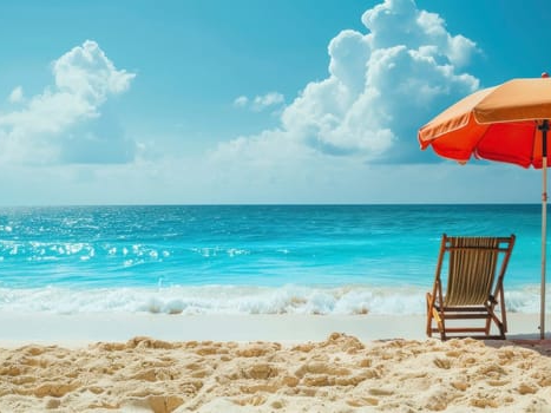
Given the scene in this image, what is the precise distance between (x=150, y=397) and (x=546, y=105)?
3.11 m

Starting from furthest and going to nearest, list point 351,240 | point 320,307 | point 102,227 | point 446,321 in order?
point 102,227
point 351,240
point 320,307
point 446,321

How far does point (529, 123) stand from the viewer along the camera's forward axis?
5147 millimetres

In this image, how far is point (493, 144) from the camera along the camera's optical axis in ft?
17.6

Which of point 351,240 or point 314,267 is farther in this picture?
point 351,240

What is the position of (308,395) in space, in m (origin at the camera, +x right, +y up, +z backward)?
(0.19, -1.06, -3.06)

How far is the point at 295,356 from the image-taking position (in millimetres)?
3947

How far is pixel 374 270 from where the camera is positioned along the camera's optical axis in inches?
507

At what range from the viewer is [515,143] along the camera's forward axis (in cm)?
538

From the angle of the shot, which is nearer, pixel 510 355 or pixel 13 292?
pixel 510 355

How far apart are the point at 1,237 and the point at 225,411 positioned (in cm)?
2816

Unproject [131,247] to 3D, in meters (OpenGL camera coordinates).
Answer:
(-4.96, -1.42, -19.84)

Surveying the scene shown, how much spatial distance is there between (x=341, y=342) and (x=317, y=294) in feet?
10.3

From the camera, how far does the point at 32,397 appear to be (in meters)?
3.29

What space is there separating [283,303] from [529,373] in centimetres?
431

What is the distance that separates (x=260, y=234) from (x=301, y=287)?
15.8 meters

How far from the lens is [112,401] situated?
3096 millimetres

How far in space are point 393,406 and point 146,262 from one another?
13.1 metres

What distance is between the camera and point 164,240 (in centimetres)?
2466

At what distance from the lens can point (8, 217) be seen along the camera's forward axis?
2030 inches

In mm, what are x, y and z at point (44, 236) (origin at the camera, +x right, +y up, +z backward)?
(-11434, -1506, -28942)

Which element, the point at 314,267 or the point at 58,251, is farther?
the point at 58,251

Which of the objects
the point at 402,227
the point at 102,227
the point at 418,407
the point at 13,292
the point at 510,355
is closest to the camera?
the point at 418,407
